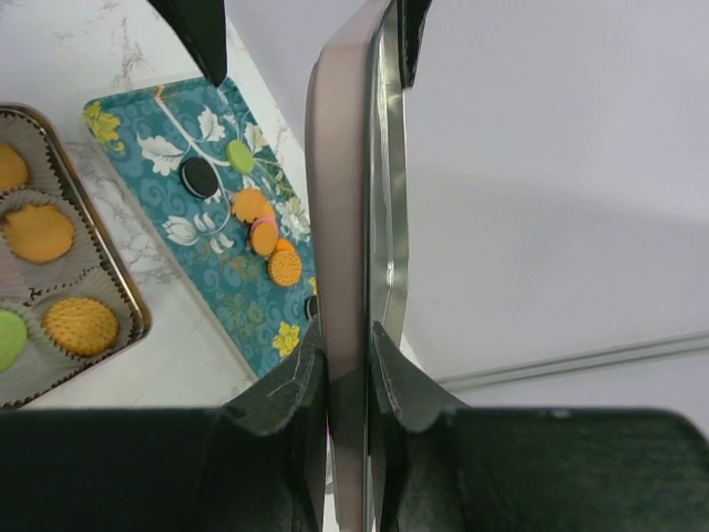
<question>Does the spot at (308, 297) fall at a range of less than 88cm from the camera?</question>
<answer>Yes</answer>
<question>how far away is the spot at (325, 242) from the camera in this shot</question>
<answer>10.1cm</answer>
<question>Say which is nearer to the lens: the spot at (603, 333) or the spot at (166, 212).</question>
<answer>The spot at (166, 212)</answer>
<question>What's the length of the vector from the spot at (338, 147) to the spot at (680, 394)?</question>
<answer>88.2cm</answer>
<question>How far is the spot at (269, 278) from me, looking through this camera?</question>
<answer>55.2cm</answer>
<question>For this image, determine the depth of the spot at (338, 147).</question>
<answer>9.3cm</answer>
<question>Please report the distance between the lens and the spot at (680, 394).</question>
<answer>72.9cm</answer>
